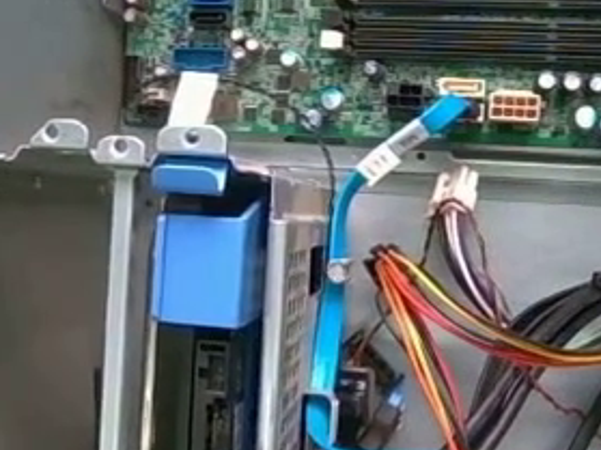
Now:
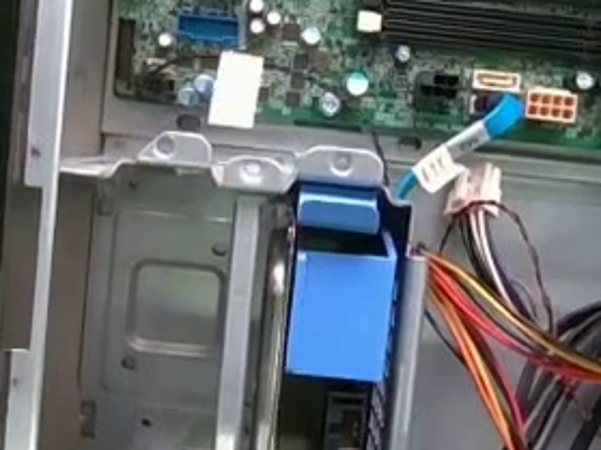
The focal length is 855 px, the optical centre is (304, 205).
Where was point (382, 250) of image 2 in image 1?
[238, 213]
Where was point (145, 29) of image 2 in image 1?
[149, 63]
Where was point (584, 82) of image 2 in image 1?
[547, 82]
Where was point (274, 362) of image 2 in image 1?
[153, 316]
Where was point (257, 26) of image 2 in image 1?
[238, 53]
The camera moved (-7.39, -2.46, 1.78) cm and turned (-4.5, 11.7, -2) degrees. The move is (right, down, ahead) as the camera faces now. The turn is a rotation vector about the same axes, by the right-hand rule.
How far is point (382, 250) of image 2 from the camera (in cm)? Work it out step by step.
Same point in image 1: (238, 213)
Lens distortion: small
Without the rotation = (238, 213) rotated by (4.5, -11.7, 2) degrees = (57, 139)
Disparity in x = 57 − 382 = -325 px
Pixels from centre = 57 − 304 = -247 px
Depth = (focal length × move right − pixels from centre × move ahead) / disparity = (855 × (-7.39) − (-247) × 1.78) / (-325) = (-6318.45 − (-439.66)) / (-325) = -5878.79 / (-325) = 18.1 cm
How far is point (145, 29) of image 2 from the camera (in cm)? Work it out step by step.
Same point in image 1: (149, 63)
Lens distortion: small
Without the rotation = (149, 63) rotated by (4.5, -11.7, 2) degrees = (-39, -27)
Disparity in x = -39 − 145 = -184 px
Pixels from centre = -39 − 304 = -343 px
Depth = (focal length × move right − pixels from centre × move ahead) / disparity = (855 × (-7.39) − (-343) × 1.78) / (-184) = (-6318.45 − (-610.54)) / (-184) = -5707.91 / (-184) = 31.0 cm
